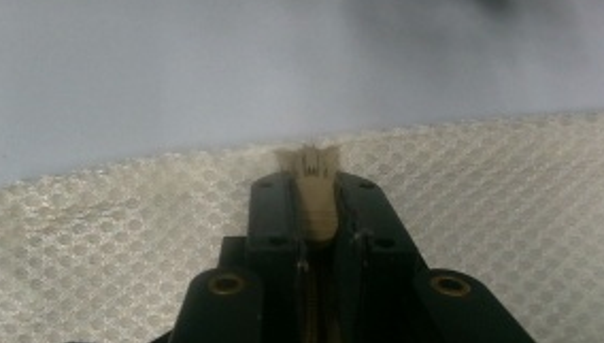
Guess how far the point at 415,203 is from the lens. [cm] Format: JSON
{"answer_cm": 12.1}
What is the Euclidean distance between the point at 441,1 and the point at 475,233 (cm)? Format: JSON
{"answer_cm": 6.8}
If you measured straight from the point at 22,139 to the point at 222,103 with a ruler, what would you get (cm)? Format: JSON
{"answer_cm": 5.5}
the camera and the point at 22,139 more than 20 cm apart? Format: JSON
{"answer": false}
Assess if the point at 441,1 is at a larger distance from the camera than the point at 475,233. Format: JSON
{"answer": true}
